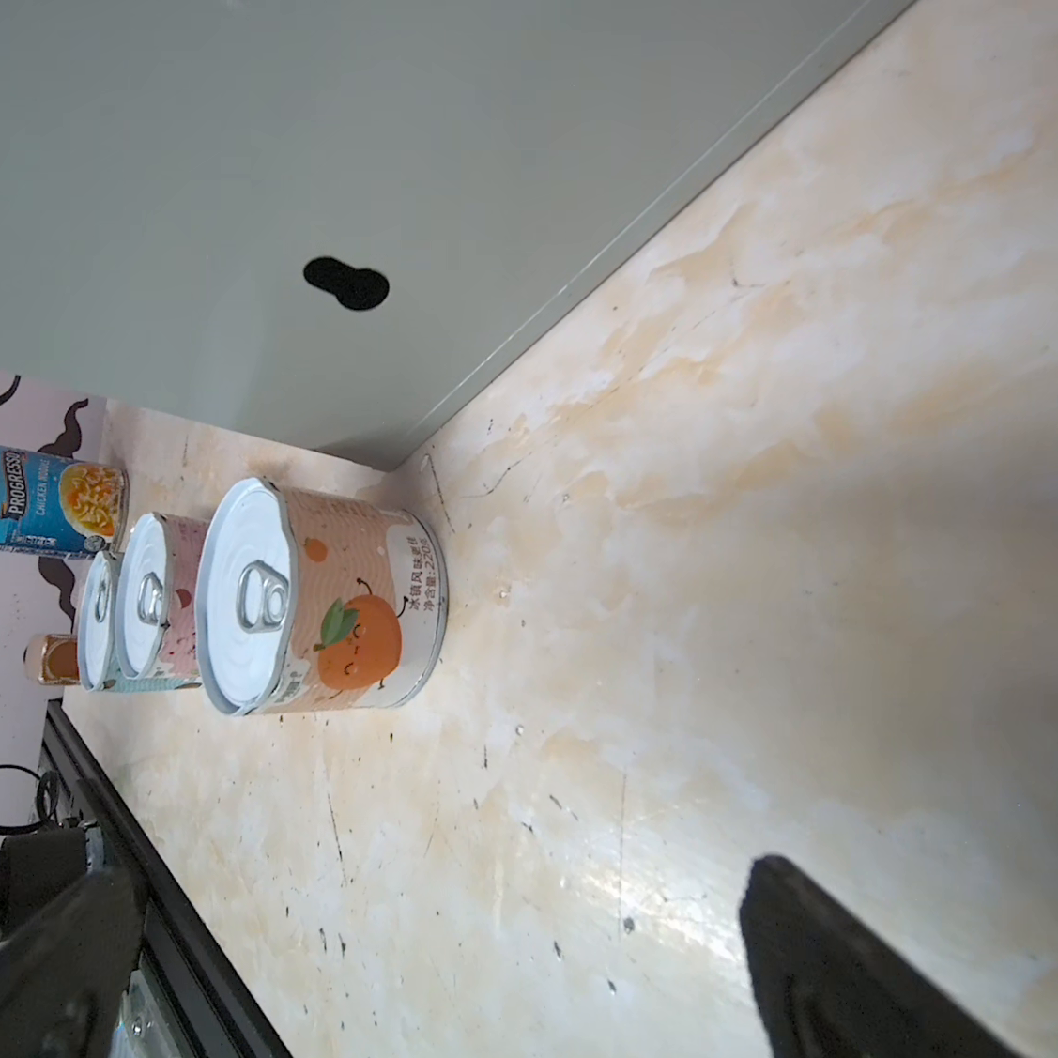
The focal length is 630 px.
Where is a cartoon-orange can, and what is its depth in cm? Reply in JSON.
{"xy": [320, 573], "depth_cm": 19.2}
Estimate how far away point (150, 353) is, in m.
0.178
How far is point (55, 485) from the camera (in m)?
0.534
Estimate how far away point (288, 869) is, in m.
0.284
